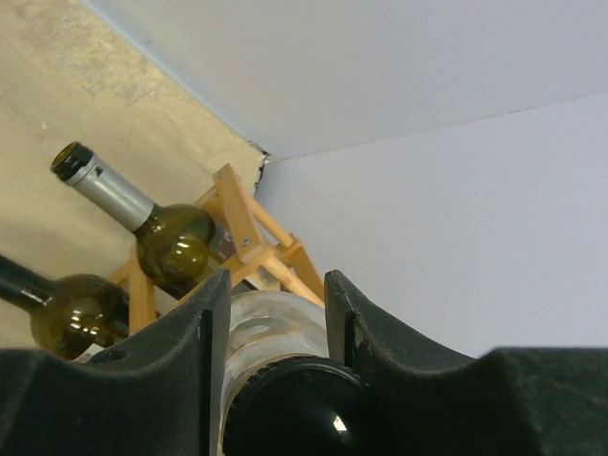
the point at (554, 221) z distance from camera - 41.3 centimeters
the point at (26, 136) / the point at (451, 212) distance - 44.9 centimeters
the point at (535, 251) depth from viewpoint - 41.1 centimeters
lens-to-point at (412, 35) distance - 40.3 centimeters
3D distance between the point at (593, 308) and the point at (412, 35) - 29.6 centimeters
